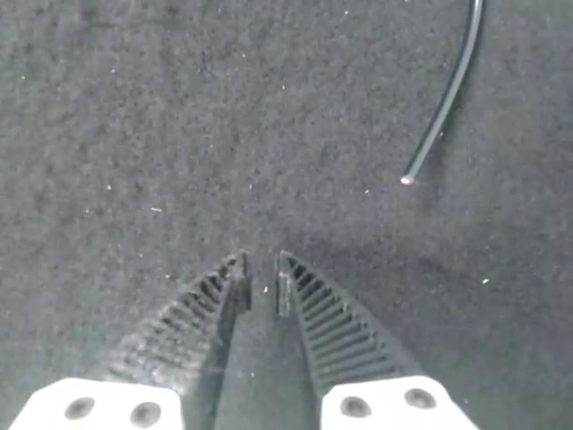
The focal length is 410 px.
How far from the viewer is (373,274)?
129 mm

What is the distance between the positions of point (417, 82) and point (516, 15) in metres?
0.038

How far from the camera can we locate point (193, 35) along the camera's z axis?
14.0cm

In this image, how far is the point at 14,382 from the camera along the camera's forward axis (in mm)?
137

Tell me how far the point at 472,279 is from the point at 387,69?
0.236 ft

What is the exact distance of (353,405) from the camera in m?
0.073

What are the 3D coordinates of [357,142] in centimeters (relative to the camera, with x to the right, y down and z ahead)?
(2.5, -2.1, 13.2)

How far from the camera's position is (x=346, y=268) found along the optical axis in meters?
0.130

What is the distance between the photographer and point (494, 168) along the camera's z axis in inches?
5.02

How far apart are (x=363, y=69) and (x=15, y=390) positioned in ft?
0.520

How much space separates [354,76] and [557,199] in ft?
0.241

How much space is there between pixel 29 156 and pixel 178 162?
2.10 inches

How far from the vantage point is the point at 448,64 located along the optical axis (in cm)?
13.1

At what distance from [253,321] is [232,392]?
0.080 feet

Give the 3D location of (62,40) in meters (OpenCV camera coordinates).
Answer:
(-0.078, -0.059, 0.144)

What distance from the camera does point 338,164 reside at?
13.2 centimetres

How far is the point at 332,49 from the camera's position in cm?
13.5

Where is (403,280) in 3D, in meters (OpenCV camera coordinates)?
(0.038, 0.023, 0.128)
